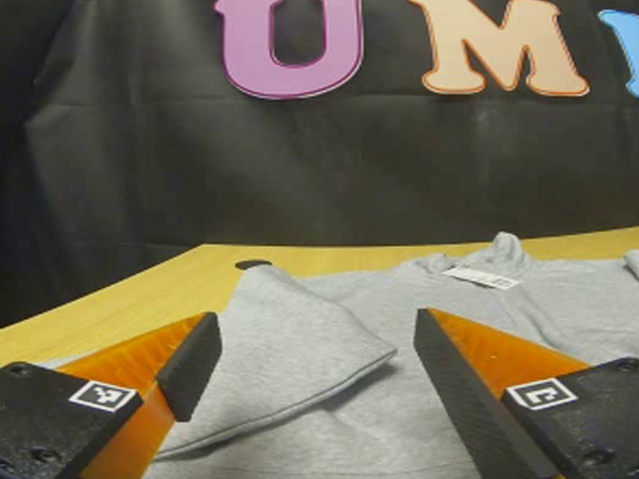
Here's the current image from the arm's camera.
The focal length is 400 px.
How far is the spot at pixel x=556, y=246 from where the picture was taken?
It's about 22.1 inches away.
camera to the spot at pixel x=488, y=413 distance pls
Looks like 3.3 inches.
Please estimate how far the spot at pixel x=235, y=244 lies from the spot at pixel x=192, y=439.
About 21.8 inches, straight-line.
